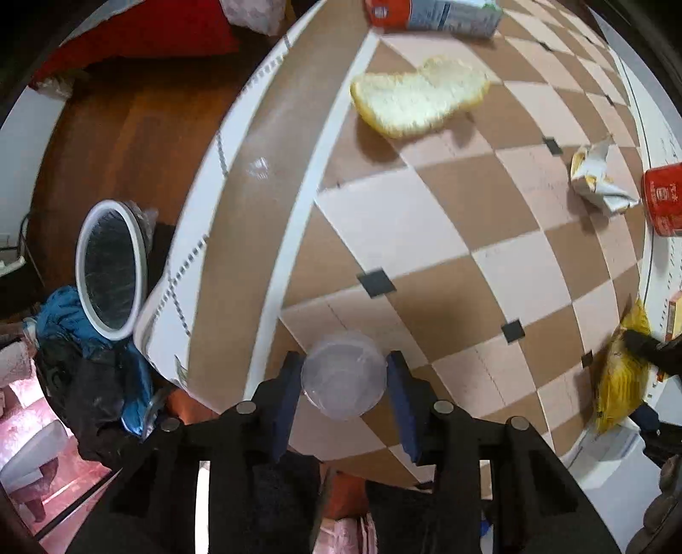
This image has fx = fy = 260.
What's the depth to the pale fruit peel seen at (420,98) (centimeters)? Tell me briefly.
Depth: 9.8cm.
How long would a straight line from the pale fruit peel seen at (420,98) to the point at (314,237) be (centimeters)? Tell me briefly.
Somewhere around 8.9cm.
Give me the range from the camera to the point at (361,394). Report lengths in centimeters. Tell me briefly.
Depth: 11.9cm.
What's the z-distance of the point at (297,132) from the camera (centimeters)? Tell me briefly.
11.7cm.
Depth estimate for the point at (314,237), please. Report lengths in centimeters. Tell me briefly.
12.4cm from the camera.
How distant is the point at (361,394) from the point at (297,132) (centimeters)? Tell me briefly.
They're about 13.6cm apart.
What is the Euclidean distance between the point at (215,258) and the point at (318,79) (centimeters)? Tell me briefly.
About 11.7cm apart.
